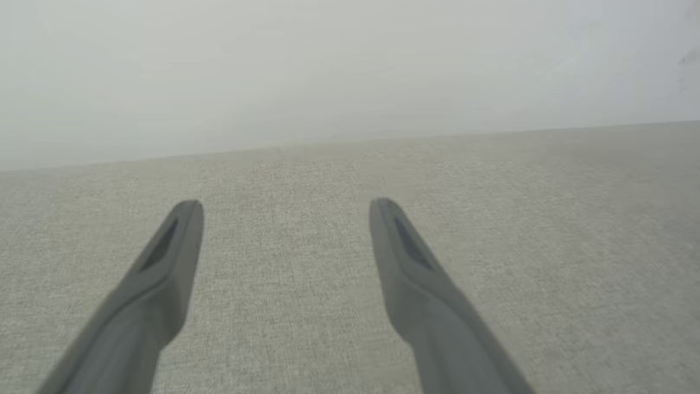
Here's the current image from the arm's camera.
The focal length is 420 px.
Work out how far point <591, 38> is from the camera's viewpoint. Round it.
65 centimeters
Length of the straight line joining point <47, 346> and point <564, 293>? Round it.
28 centimeters
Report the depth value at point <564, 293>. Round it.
25 centimeters
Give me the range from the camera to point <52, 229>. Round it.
28 centimeters
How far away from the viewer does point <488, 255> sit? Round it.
27 centimeters
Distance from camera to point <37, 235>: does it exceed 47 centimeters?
No
